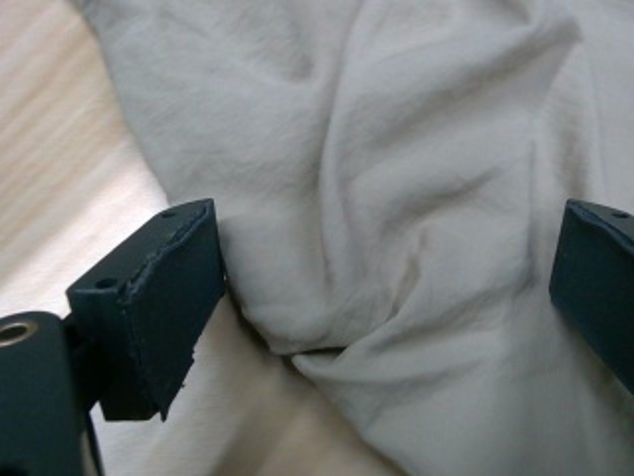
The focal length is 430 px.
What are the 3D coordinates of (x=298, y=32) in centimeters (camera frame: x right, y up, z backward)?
(-0.5, 6.1, -12.8)

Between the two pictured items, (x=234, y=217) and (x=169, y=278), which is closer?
(x=169, y=278)

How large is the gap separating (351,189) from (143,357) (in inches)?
2.30

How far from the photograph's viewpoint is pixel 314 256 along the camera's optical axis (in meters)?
0.099

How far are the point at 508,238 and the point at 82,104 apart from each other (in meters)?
0.124

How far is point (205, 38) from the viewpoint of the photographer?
12.8cm

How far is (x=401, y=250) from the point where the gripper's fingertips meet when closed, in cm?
1.2

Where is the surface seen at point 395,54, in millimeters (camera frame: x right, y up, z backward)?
(22, 52, -120)

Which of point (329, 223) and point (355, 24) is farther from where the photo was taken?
point (355, 24)

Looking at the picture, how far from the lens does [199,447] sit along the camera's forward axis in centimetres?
9.2

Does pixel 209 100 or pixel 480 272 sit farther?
pixel 209 100

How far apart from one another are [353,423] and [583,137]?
91 mm

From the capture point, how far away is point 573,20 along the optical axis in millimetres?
124

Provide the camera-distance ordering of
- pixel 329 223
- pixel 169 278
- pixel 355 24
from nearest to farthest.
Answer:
pixel 169 278
pixel 329 223
pixel 355 24

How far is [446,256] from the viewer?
0.311 ft

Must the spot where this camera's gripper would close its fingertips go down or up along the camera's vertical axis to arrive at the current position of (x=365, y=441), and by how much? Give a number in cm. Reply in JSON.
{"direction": "down", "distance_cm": 3.8}

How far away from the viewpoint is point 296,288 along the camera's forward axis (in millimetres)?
95

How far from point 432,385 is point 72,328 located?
64mm

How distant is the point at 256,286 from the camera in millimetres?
96

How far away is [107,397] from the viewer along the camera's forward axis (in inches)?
2.72

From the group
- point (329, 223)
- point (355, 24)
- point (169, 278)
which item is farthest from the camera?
point (355, 24)

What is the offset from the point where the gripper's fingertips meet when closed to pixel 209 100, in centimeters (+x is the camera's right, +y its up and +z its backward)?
(-4.9, 3.8, -0.6)

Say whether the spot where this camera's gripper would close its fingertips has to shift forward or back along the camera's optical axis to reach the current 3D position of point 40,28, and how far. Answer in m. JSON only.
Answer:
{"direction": "forward", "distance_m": 0.035}

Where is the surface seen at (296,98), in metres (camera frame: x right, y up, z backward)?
(-0.005, 0.037, -0.116)

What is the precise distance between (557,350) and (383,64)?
0.276 feet

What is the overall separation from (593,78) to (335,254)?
0.092m

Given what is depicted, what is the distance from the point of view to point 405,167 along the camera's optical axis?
105 mm
